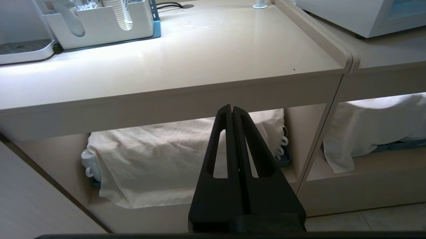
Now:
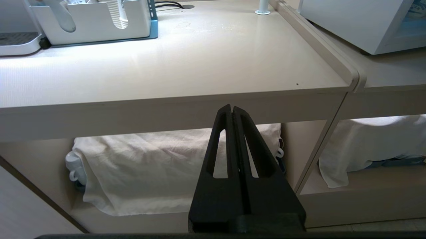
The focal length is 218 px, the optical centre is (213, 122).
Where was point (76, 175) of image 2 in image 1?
[92, 171]
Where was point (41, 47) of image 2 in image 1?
[54, 52]
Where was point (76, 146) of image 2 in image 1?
[90, 144]
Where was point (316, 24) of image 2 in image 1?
[312, 13]
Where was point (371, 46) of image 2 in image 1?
[365, 30]
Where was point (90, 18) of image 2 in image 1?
[97, 22]
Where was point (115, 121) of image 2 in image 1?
[127, 114]
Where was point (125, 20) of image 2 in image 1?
[130, 22]
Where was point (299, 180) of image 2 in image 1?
[304, 166]
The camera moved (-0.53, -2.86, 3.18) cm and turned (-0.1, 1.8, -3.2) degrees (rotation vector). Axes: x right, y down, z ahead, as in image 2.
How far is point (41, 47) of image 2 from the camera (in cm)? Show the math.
Match in image 1: (54, 52)
Lens distortion: small
Without the rotation = (54, 52) rotated by (0.1, -1.8, 3.2) degrees = (47, 41)
Disparity in x = 47 - 41 = 6 px, too small to triangulate
Estimated depth ≈ 59.6 cm
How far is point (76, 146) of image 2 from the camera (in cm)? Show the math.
Match in image 1: (90, 144)
Lens distortion: small
Without the rotation = (90, 144) rotated by (0.1, -1.8, 3.2) degrees = (80, 137)
Disparity in y = 137 - 146 = -9 px, too small to triangulate
Estimated depth ≈ 73.6 cm
